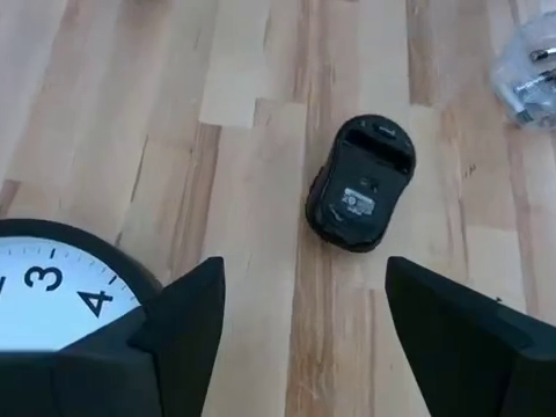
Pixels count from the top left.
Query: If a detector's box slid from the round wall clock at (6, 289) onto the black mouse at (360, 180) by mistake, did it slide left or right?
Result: Right
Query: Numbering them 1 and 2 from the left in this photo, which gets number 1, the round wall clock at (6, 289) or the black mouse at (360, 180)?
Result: The round wall clock
